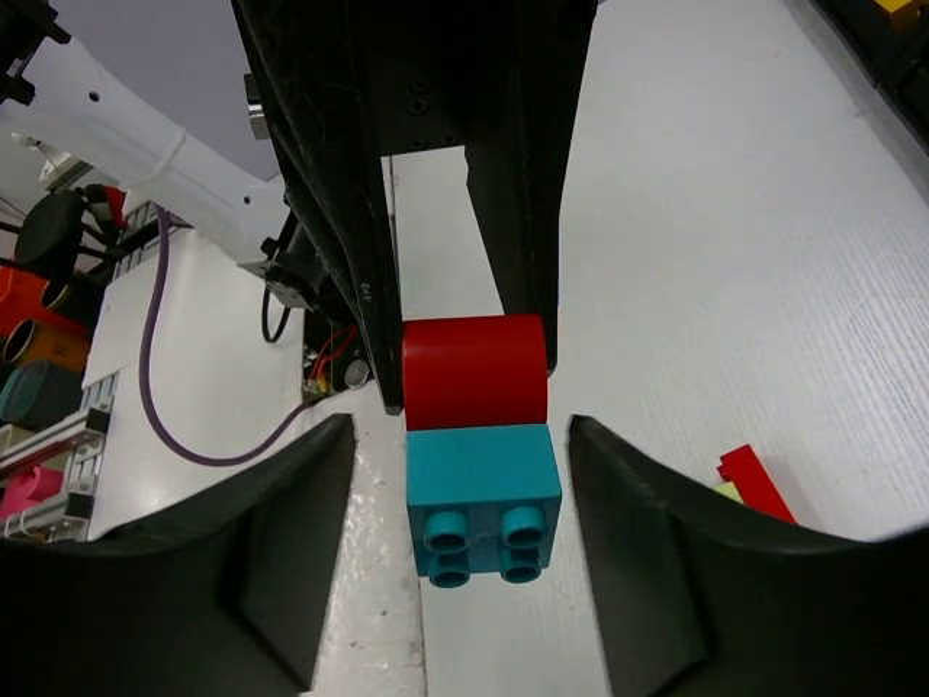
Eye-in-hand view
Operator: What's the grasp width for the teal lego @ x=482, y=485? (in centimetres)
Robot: 2.9 centimetres
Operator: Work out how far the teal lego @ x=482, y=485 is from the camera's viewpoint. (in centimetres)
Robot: 11.3 centimetres
